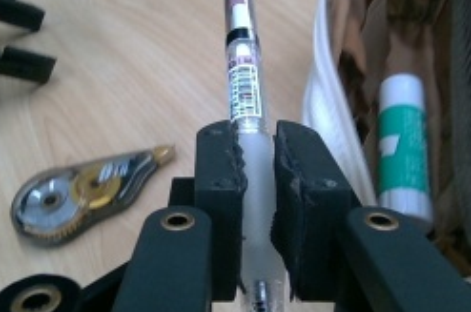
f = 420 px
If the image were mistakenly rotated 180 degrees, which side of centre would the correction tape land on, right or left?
Right

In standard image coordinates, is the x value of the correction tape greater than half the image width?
No

